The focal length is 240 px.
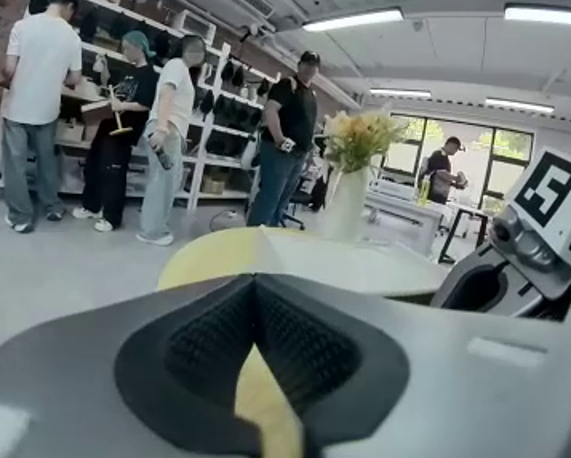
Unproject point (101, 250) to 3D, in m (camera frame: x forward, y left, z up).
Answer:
(1.517, 1.319, -0.233)

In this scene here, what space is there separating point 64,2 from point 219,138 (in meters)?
2.29

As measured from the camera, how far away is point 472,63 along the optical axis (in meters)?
2.91

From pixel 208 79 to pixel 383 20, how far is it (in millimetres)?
2154

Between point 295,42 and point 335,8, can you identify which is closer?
point 335,8

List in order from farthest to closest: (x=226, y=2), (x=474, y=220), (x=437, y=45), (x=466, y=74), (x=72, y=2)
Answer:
(x=474, y=220), (x=466, y=74), (x=437, y=45), (x=226, y=2), (x=72, y=2)

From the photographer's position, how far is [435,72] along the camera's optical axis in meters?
3.54

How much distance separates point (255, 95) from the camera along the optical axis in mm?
3005

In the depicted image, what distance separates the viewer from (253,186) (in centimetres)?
357.1

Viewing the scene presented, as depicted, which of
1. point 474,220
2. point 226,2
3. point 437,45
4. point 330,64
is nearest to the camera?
point 226,2

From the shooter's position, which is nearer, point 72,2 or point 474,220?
point 72,2

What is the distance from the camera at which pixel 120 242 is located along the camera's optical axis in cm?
170.1

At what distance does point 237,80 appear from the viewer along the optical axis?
261.0cm

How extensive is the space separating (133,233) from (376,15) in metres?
3.29

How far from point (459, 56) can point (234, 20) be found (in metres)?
3.70

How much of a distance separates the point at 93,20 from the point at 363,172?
247.9cm

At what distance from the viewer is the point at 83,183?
1.83 metres

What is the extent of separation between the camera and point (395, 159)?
553.3 cm

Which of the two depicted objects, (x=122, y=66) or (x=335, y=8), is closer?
(x=122, y=66)

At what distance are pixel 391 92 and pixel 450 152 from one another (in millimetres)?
2238

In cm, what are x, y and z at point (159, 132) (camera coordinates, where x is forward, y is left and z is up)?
(124.1, 76.3, 55.3)

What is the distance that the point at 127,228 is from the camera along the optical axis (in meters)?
1.92

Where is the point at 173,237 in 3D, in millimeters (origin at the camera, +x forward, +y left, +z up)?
(2096, 1007, -115)
